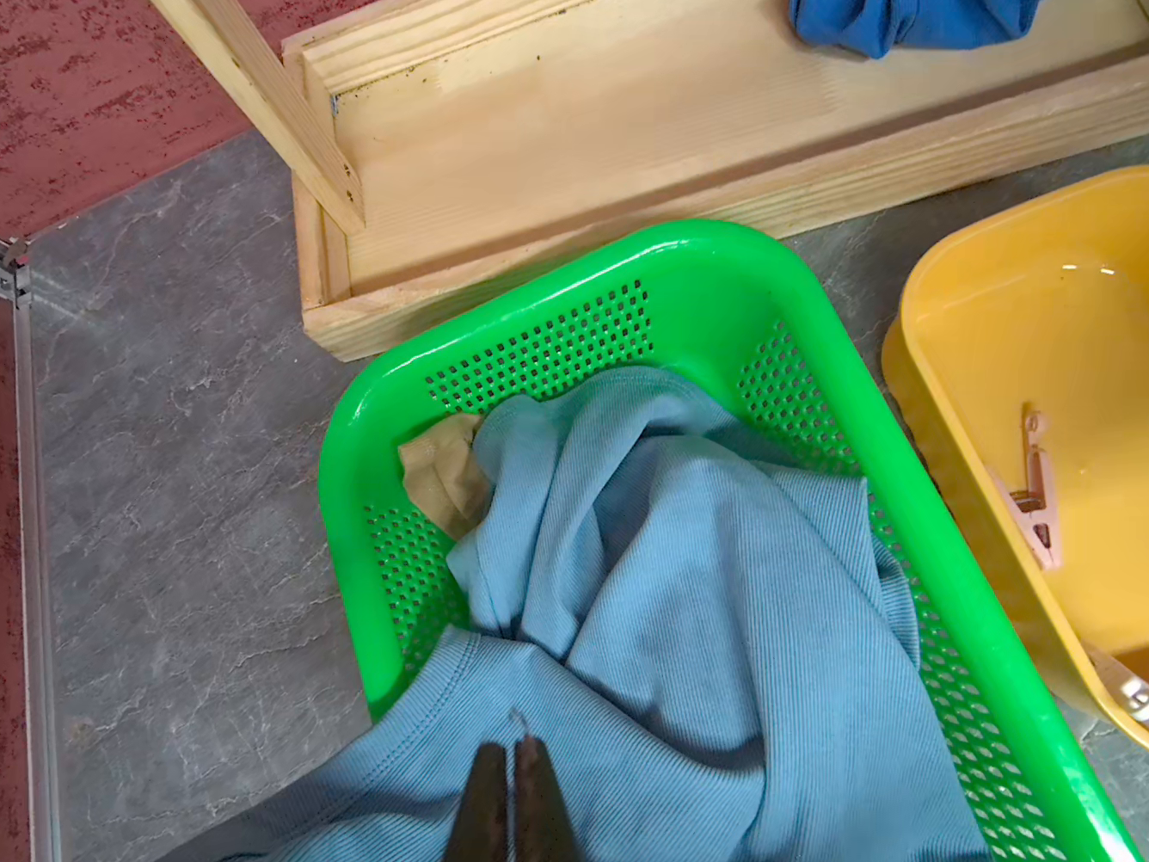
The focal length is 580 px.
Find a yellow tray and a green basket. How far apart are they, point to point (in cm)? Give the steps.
Yellow tray: pixel (1133, 307), depth ≈ 32.4 cm
Green basket: pixel (697, 300), depth ≈ 32.4 cm
Difference across the image ≈ 24.4 cm
Depth difference = 32.4 − 32.4 = 0.0 cm
Straight-line distance = √(difference across the image² + depth difference²) = √(24.4² + 0.0²) = 24.4 cm
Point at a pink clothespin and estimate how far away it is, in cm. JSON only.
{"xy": [1029, 504], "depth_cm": 31.0}
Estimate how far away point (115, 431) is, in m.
0.467
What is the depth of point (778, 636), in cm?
24.5
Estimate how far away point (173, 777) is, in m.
0.391
